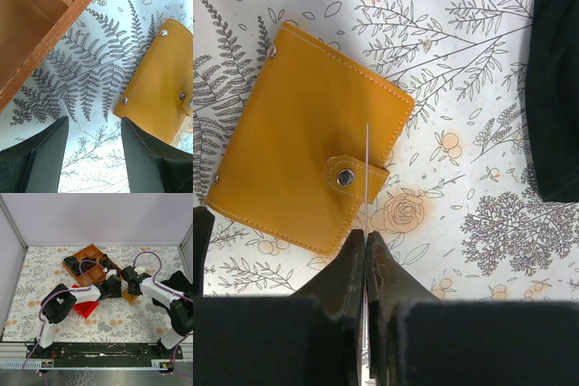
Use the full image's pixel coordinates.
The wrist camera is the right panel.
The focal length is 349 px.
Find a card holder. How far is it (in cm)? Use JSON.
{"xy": [305, 136], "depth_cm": 18.4}
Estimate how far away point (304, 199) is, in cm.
19.4
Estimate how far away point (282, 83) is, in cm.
17.5
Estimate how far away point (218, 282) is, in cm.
21.6
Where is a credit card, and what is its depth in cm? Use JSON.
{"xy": [367, 161], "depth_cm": 19.1}
